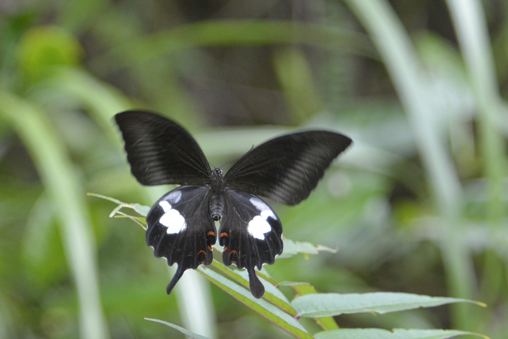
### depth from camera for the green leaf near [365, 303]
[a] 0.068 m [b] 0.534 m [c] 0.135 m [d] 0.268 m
d

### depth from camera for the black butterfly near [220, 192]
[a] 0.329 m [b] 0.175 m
a

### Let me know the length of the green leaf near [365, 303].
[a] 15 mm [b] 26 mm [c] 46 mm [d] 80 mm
d

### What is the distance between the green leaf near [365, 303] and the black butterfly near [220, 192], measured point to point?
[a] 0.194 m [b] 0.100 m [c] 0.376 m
b

